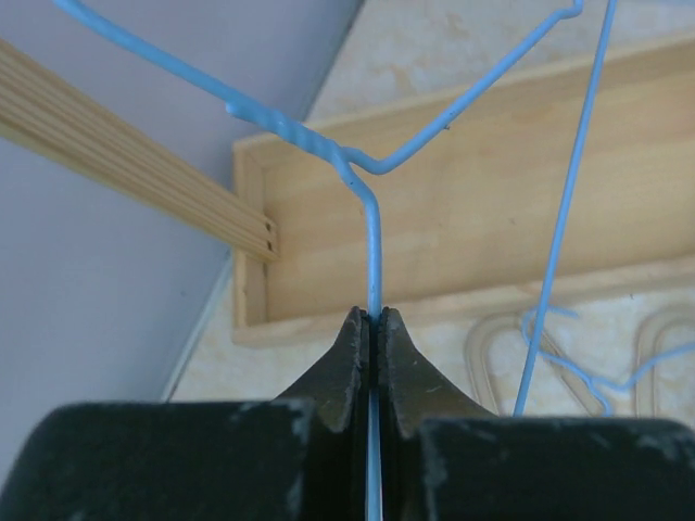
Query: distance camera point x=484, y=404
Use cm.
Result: 43.7 cm
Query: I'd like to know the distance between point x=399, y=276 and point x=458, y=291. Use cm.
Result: 6.5 cm
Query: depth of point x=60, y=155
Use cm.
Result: 28.7 cm
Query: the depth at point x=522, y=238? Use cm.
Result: 46.5 cm
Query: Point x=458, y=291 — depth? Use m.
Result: 0.469 m
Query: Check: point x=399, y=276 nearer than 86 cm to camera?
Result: yes
